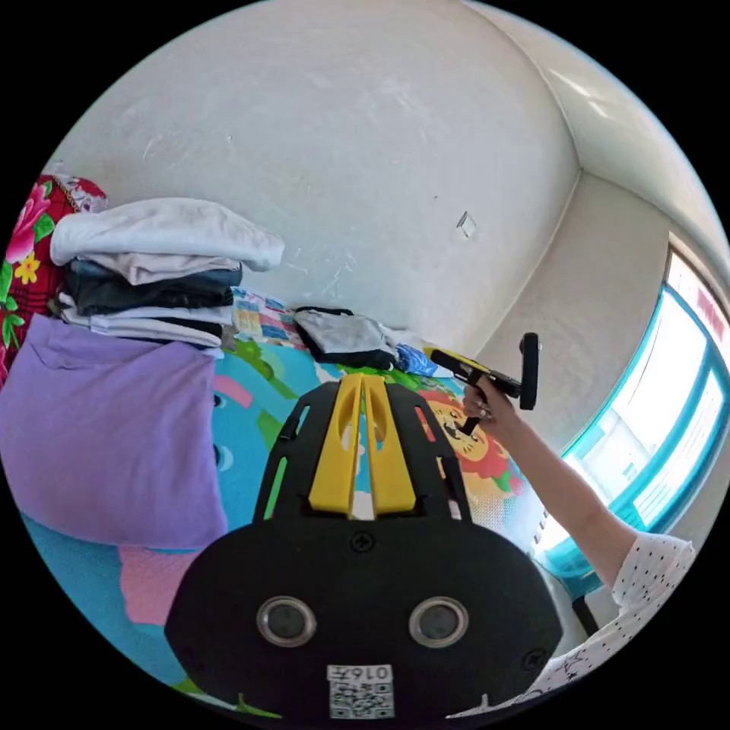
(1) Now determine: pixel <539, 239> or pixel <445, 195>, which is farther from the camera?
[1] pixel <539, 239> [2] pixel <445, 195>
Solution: 1
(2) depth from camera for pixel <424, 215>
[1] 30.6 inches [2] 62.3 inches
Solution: 1
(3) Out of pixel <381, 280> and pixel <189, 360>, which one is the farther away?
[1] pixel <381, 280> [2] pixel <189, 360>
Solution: 1
